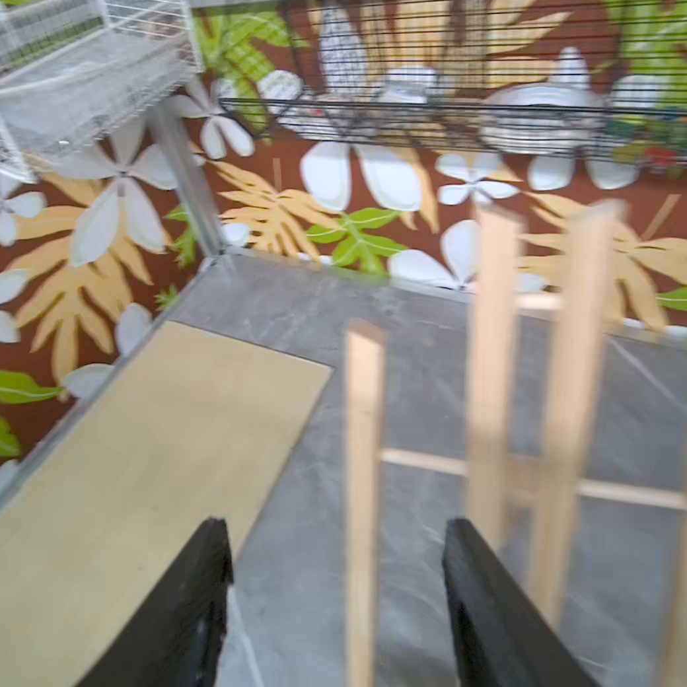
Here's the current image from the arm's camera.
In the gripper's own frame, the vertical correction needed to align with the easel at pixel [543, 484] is 6.2 centimetres down.
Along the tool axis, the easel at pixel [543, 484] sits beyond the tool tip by 7.0 centimetres.
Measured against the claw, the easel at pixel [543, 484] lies right.
